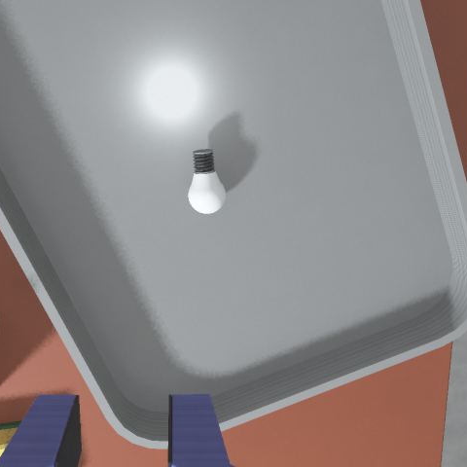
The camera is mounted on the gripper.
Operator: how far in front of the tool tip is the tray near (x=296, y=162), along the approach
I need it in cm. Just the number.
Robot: 20.8
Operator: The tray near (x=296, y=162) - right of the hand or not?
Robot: Yes.
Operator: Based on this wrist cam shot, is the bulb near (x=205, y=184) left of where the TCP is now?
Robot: No.
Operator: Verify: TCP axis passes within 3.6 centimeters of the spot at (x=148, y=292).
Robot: No.
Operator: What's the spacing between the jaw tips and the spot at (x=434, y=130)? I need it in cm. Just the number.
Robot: 24.6
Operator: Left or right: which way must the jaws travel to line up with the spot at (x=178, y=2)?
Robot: right
